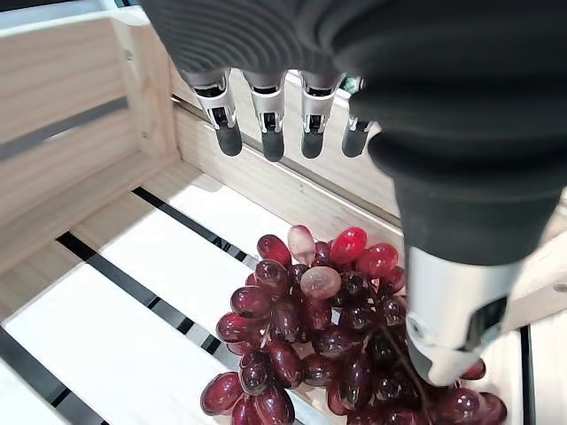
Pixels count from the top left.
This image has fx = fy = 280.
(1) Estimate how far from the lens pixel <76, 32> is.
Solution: 19.3 cm
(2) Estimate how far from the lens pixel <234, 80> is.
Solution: 26.2 cm
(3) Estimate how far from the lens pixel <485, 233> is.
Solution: 6.3 cm
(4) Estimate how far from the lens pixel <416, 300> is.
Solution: 8.1 cm
